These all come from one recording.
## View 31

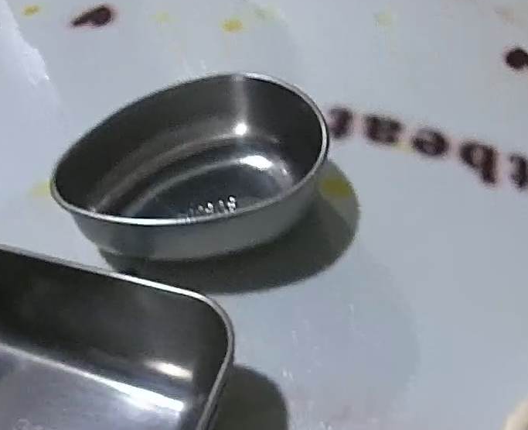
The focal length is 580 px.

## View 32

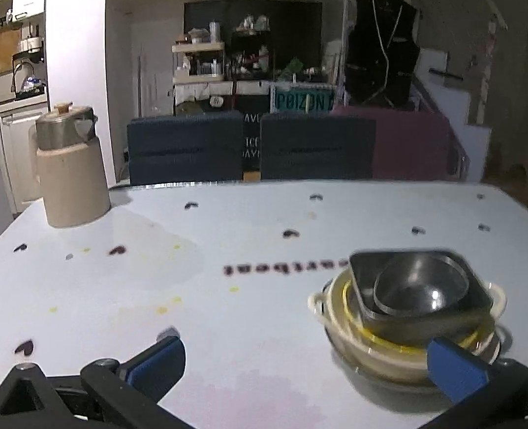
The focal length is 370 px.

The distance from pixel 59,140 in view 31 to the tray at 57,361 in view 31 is 16.5 centimetres.
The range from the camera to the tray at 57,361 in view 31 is 19.4 centimetres.
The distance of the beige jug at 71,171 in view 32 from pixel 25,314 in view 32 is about 29.7 centimetres.
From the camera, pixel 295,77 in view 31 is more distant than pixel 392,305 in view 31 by 9.2 centimetres.
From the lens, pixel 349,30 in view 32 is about 198.1 centimetres away.
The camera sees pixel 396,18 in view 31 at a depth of 37.8 centimetres.
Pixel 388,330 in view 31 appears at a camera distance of 24.2 centimetres.
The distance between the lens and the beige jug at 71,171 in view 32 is 63.0 centimetres.
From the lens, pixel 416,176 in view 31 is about 29.2 centimetres away.
